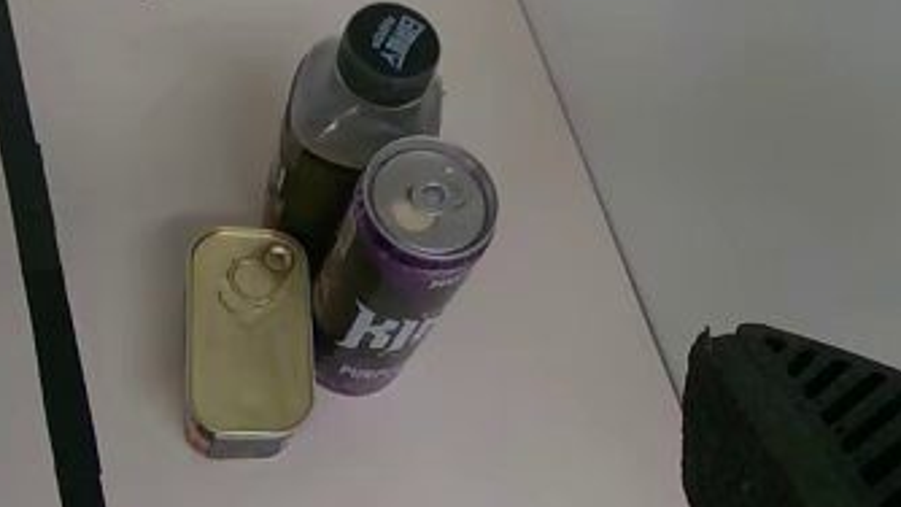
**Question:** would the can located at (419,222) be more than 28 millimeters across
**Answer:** yes

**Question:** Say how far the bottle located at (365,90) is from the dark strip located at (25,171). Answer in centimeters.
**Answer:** 21.0 centimeters

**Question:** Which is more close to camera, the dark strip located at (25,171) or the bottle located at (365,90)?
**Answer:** the bottle

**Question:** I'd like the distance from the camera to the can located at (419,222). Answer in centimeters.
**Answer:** 40.6 centimeters

